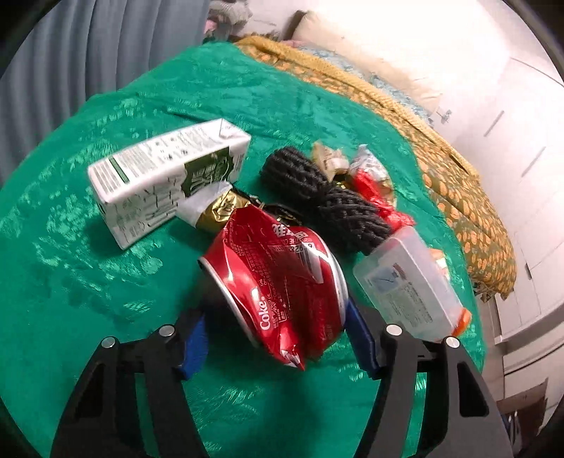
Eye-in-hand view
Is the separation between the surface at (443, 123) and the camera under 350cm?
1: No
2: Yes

2: Yes

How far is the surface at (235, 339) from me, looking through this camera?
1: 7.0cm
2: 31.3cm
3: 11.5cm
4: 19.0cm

3: 11.5cm

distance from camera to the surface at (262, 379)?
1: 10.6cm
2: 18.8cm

1: 10.6cm

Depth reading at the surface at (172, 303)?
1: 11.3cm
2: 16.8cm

1: 11.3cm

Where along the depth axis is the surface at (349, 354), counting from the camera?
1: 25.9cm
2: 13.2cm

2: 13.2cm

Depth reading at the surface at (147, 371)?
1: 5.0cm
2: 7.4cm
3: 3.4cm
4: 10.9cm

1: 5.0cm

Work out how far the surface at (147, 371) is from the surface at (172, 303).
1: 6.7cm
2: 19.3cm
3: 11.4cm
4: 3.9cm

1: 6.7cm

